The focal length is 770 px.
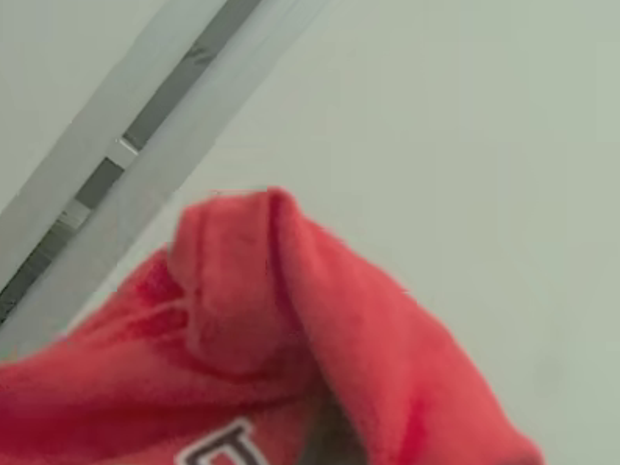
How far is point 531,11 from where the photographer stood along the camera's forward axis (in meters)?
0.65

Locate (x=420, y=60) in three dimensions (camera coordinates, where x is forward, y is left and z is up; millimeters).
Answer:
(630, -91, 139)

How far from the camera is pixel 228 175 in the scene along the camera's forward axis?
0.60 m

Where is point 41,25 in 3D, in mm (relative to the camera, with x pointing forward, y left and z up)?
(536, 177, 136)

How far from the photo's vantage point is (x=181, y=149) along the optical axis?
1.943 feet

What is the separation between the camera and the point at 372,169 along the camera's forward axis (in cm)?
64.5

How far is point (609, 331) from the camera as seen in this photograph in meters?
0.80

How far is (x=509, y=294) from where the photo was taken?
2.425 ft

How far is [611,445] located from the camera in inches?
34.04

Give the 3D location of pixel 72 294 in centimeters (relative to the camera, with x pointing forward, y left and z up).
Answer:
(59.8, 18.0, -4.9)

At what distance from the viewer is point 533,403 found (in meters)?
0.79

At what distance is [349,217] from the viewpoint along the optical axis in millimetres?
650
